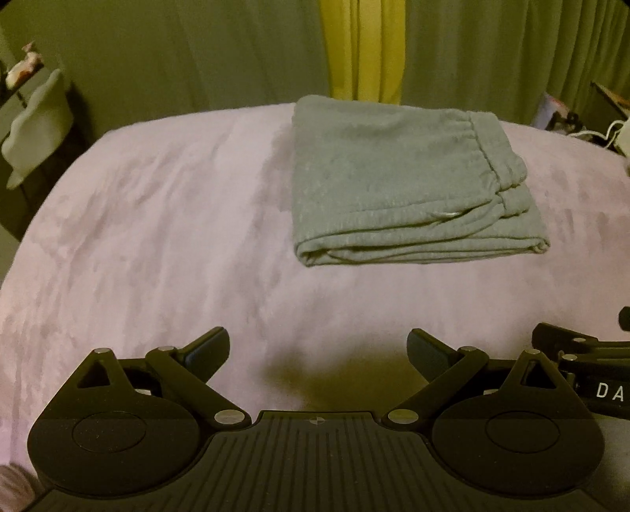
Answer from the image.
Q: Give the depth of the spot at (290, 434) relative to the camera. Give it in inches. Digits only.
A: 2.2
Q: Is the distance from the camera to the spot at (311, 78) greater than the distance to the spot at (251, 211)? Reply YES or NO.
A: YES.
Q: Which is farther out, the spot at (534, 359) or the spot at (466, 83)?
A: spot at (466, 83)
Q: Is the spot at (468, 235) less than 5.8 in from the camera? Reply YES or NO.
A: NO.
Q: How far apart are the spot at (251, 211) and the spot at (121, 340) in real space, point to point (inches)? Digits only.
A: 9.0
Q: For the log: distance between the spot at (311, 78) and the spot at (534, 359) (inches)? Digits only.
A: 48.9
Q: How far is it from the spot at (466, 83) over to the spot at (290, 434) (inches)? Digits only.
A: 54.7
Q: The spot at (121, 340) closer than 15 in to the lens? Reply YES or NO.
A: YES.
